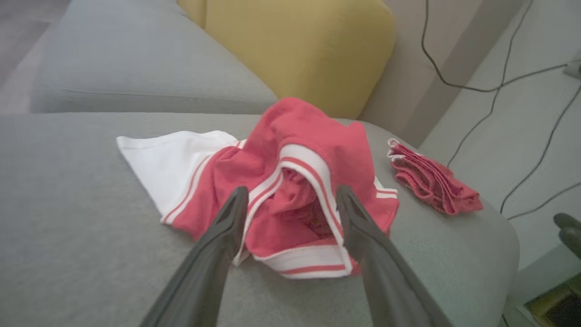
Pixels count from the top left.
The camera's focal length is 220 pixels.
Operator: Which object has the greater depth, the spot at pixel (278, 121) or the spot at pixel (262, 106)?
Robot: The spot at pixel (262, 106).
Operator: Now find how far the spot at pixel (65, 194) is from the spot at pixel (336, 311). Measure in centimeters.
Robot: Roughly 25.2cm.
Operator: For this photo, is the spot at pixel (346, 220) or the spot at pixel (65, 194) closer to the camera?
Robot: The spot at pixel (346, 220).
Operator: The spot at pixel (524, 134) farther than the spot at pixel (117, 59) by, in centimeters?
Robot: Roughly 21.1cm.
Operator: Is the spot at pixel (336, 311) in excess of 30cm from the lens?
Robot: No.
Operator: Could you work out the distance between the spot at pixel (262, 106) and the spot at pixel (524, 134), in centimeters?
Robot: Roughly 84.8cm.
